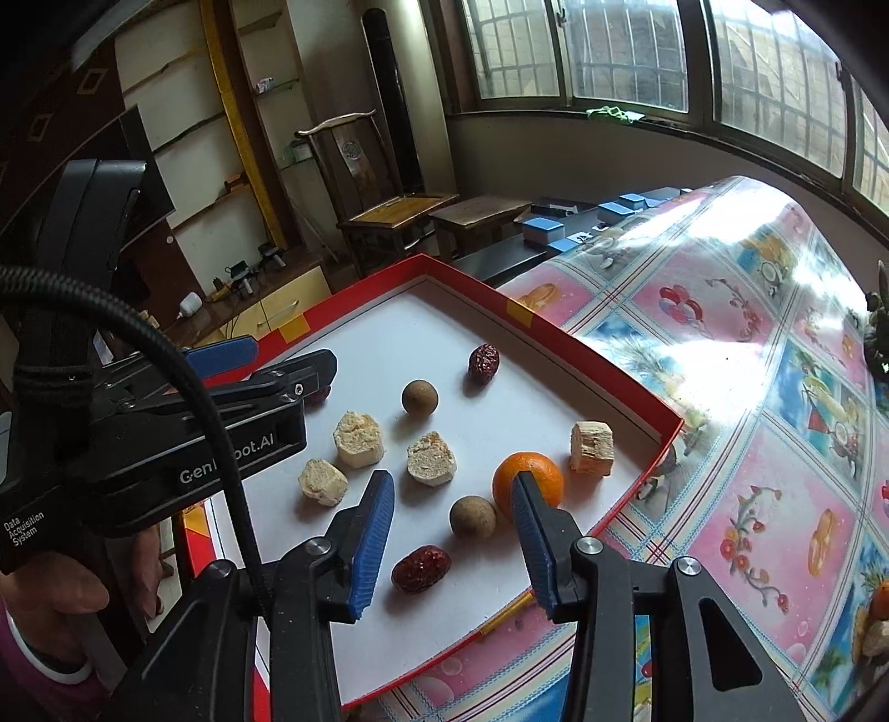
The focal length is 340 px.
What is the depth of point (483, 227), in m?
1.158
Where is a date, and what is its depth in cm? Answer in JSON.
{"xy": [424, 567], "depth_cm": 13.6}
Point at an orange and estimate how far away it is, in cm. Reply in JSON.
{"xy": [548, 475], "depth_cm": 14.7}
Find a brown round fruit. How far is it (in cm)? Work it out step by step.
Position in the image: (418, 397)
Endpoints: (401, 398), (438, 398)
Span in pixels = 438 - 401 = 37 px
Physical span ≈ 2.1 cm
Depth = focal length · physical span / span in pixels = 340 · 2.1 / 37 = 19.3 cm
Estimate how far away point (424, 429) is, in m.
0.204
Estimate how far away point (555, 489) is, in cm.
14.6
